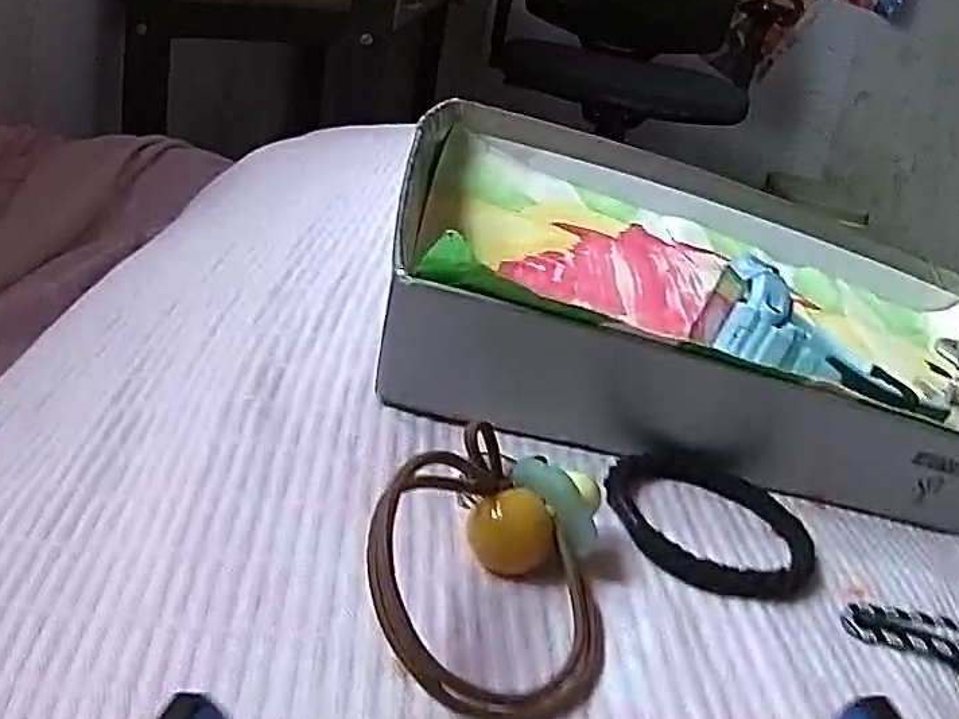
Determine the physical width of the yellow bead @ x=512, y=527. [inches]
0.7 inches
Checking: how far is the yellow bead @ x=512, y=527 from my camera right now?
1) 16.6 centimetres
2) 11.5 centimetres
1) 16.6 centimetres
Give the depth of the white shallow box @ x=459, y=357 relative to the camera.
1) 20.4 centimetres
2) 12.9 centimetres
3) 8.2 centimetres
1) 20.4 centimetres
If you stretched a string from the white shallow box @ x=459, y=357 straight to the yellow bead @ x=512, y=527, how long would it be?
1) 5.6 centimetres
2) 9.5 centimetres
1) 5.6 centimetres
